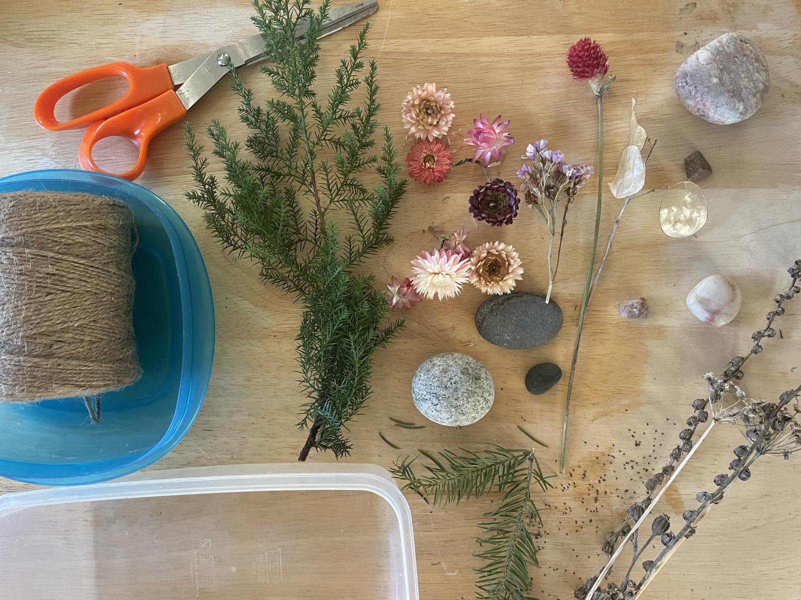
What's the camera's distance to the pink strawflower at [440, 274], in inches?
16.9 in.
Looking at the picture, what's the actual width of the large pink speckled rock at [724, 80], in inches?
2.2 in wide.
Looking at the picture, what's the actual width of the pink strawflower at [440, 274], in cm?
Best guess: 3.3 cm.
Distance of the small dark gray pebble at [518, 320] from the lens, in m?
About 0.456 m.
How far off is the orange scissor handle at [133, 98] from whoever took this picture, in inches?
I'd estimate 17.6 in.
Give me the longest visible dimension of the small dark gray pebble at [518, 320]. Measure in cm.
Around 5.2 cm, longest side.
